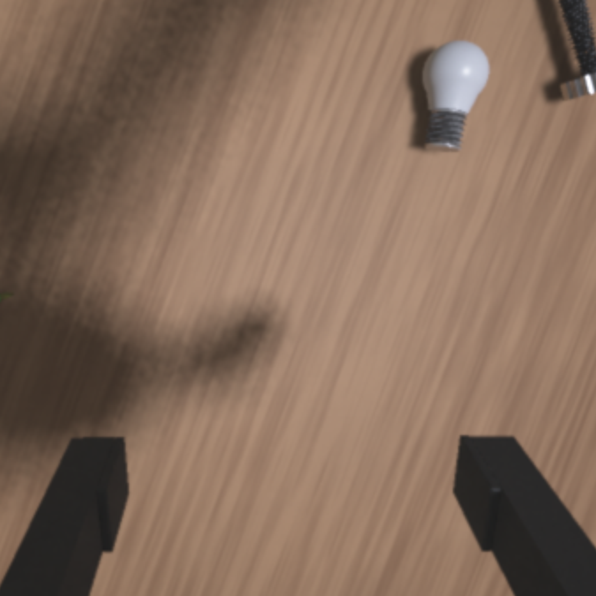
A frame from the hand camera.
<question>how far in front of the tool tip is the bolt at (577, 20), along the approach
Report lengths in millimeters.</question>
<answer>~166 mm</answer>
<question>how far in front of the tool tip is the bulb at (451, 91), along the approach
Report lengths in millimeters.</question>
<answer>~143 mm</answer>
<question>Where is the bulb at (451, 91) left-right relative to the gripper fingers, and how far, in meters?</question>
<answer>right: 0.081 m</answer>
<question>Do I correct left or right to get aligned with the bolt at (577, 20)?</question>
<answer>right</answer>
